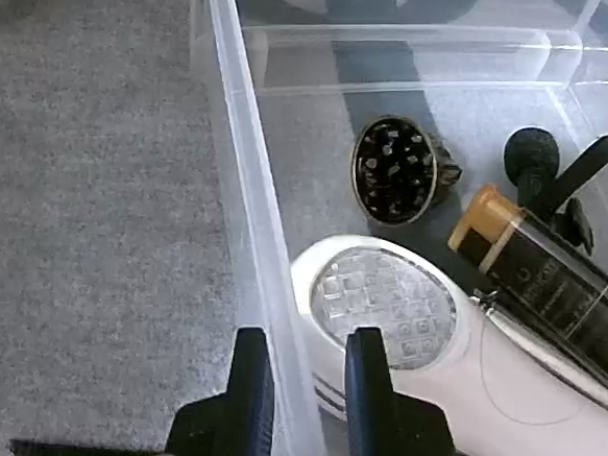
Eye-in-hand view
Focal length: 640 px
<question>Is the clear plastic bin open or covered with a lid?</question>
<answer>Open</answer>
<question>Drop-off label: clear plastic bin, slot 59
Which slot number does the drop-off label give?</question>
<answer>Slot 59</answer>
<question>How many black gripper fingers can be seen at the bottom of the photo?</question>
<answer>There are two black gripper fingers.</answer>
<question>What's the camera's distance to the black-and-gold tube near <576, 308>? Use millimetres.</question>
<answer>Approx. 159 mm.</answer>
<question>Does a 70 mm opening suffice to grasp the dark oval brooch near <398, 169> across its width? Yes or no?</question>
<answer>Yes.</answer>
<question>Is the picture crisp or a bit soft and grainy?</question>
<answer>A bit soft and grainy</answer>
